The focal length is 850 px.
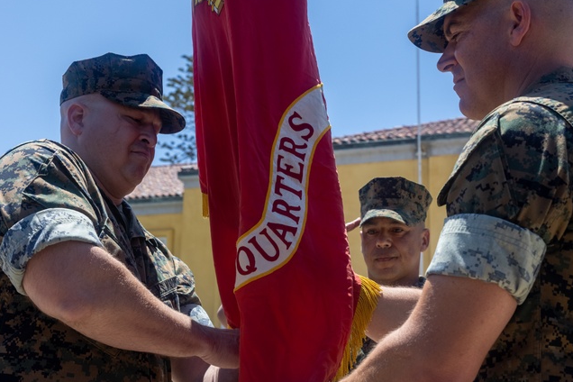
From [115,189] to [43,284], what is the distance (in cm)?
82

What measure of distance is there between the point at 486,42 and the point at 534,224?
0.67 meters

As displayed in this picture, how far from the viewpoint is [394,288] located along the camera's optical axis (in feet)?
10.6

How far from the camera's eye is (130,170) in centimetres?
323

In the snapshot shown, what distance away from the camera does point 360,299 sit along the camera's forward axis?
9.93 ft

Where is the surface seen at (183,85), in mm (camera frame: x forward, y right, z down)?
(35697, -4336, -4446)

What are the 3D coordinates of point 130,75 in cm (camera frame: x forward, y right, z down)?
(324, -60, -44)

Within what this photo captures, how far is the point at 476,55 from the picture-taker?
7.94 feet

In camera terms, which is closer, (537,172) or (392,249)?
(537,172)

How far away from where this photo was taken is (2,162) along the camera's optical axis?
9.08 ft

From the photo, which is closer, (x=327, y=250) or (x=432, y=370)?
(x=432, y=370)

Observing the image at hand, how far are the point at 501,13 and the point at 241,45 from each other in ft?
3.37

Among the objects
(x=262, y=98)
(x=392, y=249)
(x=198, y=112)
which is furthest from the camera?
(x=392, y=249)

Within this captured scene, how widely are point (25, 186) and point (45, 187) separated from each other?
59 mm

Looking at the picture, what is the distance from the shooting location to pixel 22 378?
2623 millimetres

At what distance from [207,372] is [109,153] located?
2.99 feet

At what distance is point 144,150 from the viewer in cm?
329

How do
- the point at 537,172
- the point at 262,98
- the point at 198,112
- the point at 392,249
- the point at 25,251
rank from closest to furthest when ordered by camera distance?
1. the point at 537,172
2. the point at 25,251
3. the point at 262,98
4. the point at 198,112
5. the point at 392,249

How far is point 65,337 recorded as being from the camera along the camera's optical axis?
8.92 feet

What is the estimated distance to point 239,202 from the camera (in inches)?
124

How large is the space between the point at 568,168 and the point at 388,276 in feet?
10.0

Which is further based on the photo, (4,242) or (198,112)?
(198,112)

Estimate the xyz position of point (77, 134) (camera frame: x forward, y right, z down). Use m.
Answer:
(3.22, -0.80, -0.21)
